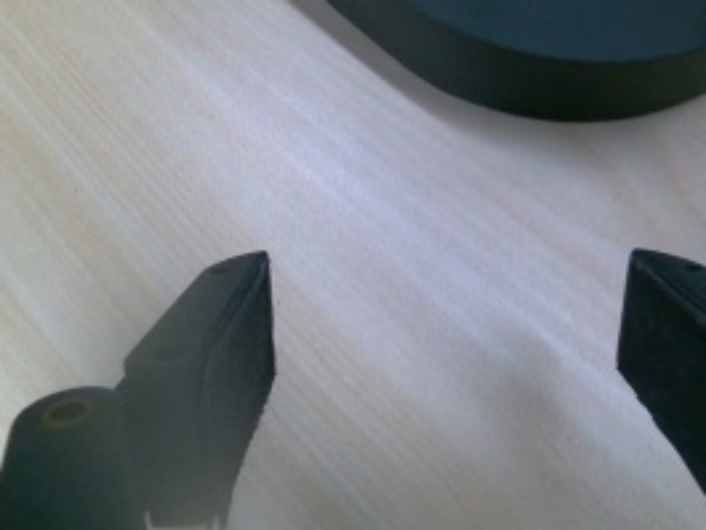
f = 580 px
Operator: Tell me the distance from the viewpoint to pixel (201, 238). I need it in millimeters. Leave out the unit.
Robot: 164
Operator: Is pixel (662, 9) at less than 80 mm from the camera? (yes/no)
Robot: No
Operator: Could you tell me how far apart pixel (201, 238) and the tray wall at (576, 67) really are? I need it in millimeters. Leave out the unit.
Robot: 107
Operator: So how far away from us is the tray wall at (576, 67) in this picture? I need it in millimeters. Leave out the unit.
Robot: 133
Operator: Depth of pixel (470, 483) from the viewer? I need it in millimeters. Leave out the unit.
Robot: 138
